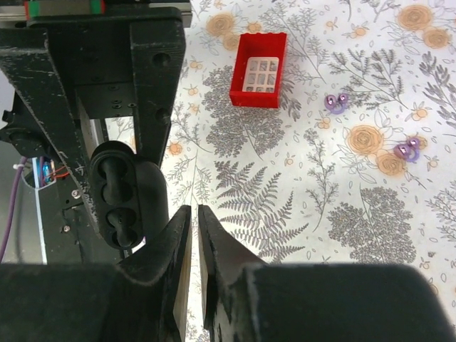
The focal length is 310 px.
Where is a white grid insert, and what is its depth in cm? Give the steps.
Position in the image: (261, 73)
Opposite edges: (246, 72), (276, 76)
Apparent size = √((276 - 246)² + (76 - 72)²) = 30 px
Physical size ≈ 4.3 cm
Depth = focal length · physical size / apparent size = 310 · 4.3 / 30 = 44.4 cm
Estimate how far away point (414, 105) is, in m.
0.373
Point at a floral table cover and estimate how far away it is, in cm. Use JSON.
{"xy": [307, 187], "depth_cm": 38.4}
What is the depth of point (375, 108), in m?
0.385
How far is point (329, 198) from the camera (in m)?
0.373
